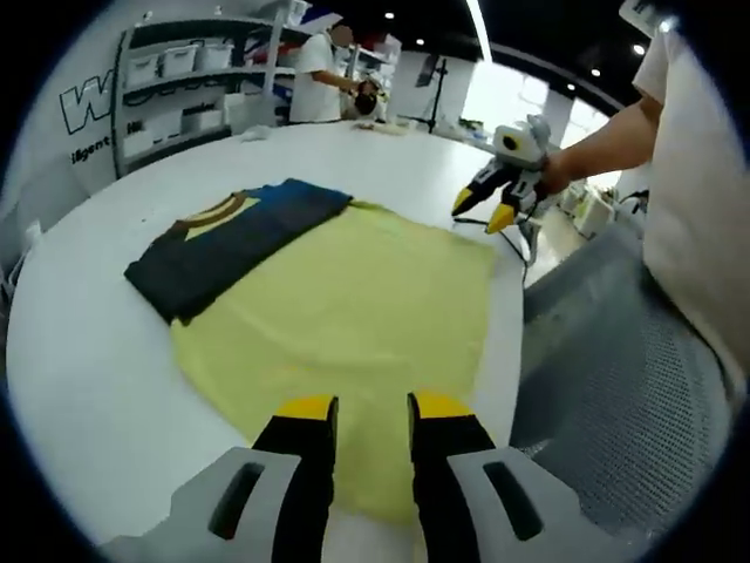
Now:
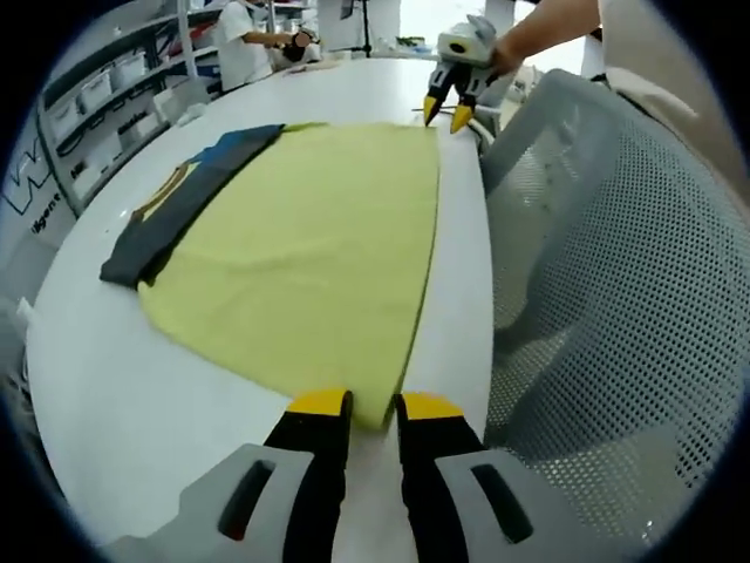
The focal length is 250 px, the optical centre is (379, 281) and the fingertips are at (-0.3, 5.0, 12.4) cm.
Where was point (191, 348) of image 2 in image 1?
[217, 409]
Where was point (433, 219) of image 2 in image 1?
[474, 364]
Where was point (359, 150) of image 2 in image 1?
[420, 258]
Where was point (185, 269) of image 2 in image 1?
[227, 327]
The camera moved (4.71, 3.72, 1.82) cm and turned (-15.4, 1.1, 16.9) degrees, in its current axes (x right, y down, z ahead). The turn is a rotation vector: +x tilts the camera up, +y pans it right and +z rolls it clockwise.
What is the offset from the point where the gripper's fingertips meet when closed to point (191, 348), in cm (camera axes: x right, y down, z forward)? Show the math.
Same point in image 1: (217, 409)
Lens distortion: too large to triangulate
Depth ≈ 13.6 cm
Right of the camera ≈ -13.5 cm
Down from the camera ≈ 4.8 cm
Offset = (right, down, depth) − fingertips = (-13.5, 4.8, 13.6) − (-0.3, 5.0, 12.4) = (-13.2, -0.2, 1.2) cm
Would the fingertips close on that exact spot? no
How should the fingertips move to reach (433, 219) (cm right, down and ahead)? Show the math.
Same point in image 1: (474, 364)
Lens distortion: too large to triangulate
Depth ≈ 20.1 cm
Right of the camera = (x − centre x) × depth / focal length = (433 − 379) × 20.1 / 250 = 4.3 cm
Down from the camera = (y − centre y) × depth / focal length = (219 − 281) × 20.1 / 250 = -5.0 cm
Offset = (right, down, depth) − fingertips = (4.3, -5.0, 20.1) − (-0.3, 5.0, 12.4) = (4.6, -10.0, 7.7) cm
Would the fingertips close on that exact spot? no
